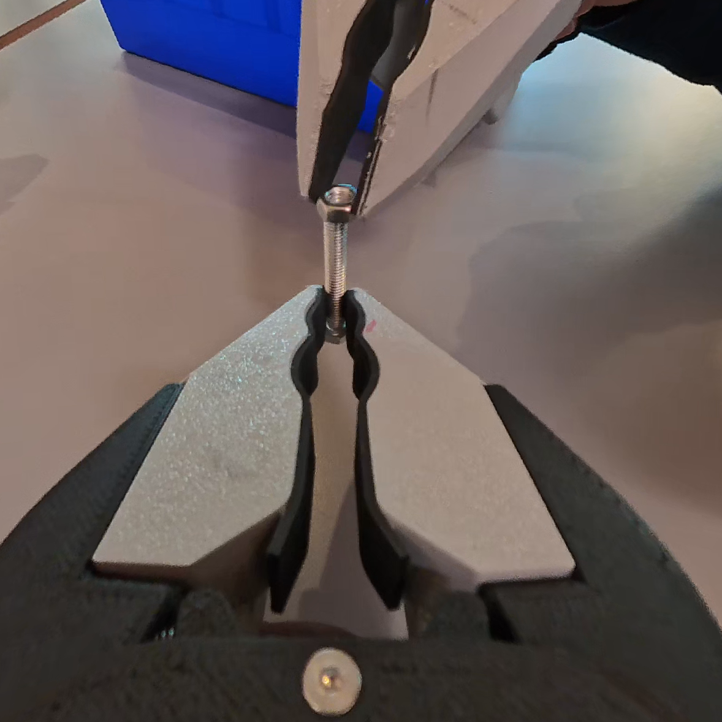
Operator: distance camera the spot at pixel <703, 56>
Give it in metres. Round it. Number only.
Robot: 0.21
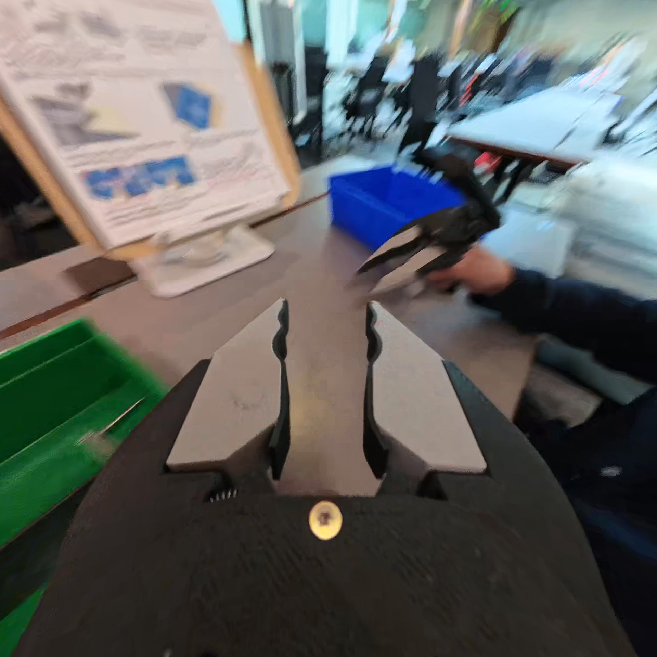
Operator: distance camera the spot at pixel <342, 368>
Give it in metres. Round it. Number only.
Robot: 0.38
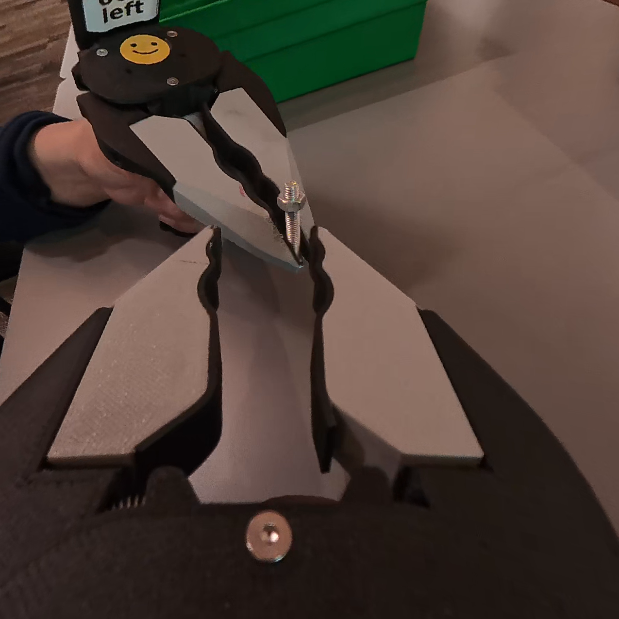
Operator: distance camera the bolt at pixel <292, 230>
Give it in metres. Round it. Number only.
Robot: 0.16
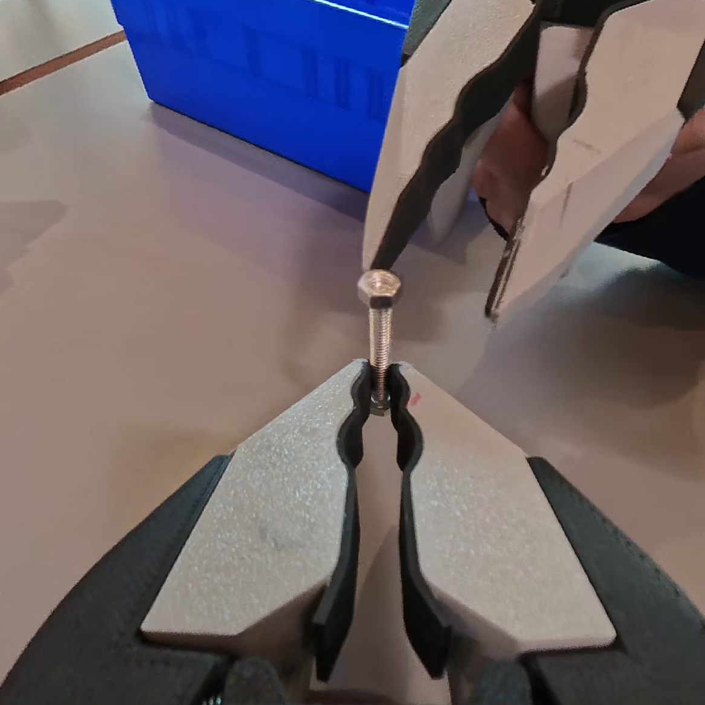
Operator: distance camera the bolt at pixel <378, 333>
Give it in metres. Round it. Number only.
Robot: 0.13
